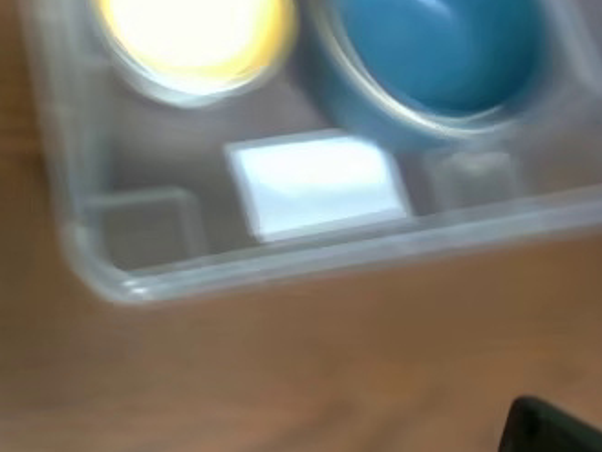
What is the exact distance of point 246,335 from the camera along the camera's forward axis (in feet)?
1.285

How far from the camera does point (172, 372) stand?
0.365m

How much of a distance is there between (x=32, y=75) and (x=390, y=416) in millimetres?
337

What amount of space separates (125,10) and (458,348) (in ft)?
1.086

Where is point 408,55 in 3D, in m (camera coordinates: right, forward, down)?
(0.080, 0.470, -0.130)

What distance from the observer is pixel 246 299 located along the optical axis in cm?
39.8

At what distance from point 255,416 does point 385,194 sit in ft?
0.625

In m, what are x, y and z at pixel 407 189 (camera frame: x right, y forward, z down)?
(0.078, 0.471, -0.028)

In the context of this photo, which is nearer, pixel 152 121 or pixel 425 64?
pixel 152 121

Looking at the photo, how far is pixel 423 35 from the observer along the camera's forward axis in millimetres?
478

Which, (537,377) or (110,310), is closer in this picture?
(110,310)

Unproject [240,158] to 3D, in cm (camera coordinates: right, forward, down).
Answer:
(-4.5, 42.7, -4.9)

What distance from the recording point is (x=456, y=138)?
1.335ft

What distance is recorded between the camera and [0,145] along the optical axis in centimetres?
36.2

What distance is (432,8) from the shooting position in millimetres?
480

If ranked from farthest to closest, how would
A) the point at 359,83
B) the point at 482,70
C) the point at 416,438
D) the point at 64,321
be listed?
1. the point at 482,70
2. the point at 416,438
3. the point at 359,83
4. the point at 64,321

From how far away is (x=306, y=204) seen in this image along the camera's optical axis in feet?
1.429

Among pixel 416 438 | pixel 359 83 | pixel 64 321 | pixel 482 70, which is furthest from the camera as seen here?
pixel 482 70

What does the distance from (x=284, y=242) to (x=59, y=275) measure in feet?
0.506

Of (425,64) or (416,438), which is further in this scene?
(425,64)

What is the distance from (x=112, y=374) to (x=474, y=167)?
325 mm

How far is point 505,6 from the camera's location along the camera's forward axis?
1.482 feet

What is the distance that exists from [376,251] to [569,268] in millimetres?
175
